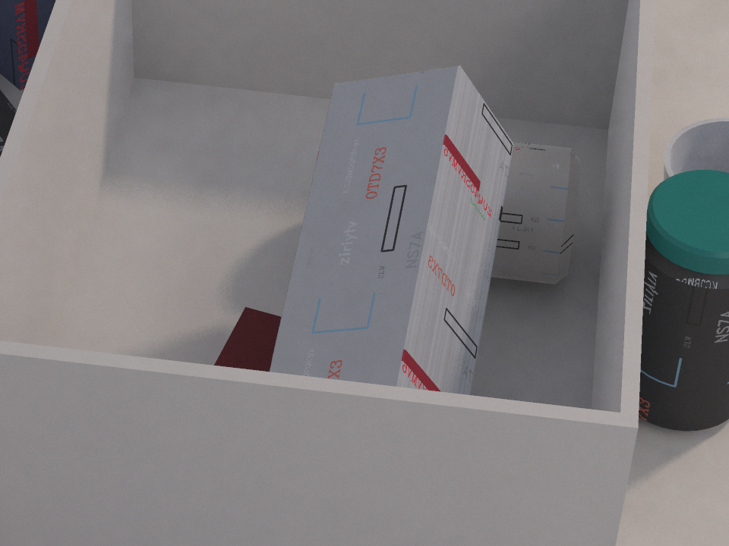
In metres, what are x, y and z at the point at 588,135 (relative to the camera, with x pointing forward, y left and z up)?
(1.350, -0.132, 0.081)

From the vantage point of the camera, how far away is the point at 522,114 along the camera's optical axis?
4.443 feet

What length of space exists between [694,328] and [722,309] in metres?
0.019

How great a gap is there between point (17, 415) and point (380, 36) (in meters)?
0.418

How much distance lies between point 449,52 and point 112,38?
0.196 meters

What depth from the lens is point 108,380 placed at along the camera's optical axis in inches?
38.34

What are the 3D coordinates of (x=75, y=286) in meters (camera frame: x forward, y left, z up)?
(1.239, 0.157, -0.007)

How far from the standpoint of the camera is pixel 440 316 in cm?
107.6

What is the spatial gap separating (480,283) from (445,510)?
0.151m

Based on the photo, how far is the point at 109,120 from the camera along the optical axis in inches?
51.22

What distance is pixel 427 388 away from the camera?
105.7 cm

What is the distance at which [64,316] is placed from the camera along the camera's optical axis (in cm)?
122.2

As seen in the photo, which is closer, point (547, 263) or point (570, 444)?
point (570, 444)

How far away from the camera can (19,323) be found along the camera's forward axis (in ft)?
3.643

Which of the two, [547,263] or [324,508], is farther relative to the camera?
[547,263]

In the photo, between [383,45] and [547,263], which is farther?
[383,45]

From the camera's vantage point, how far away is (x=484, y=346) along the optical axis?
1220 mm

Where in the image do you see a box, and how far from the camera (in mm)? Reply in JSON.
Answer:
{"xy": [398, 235], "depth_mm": 1079}
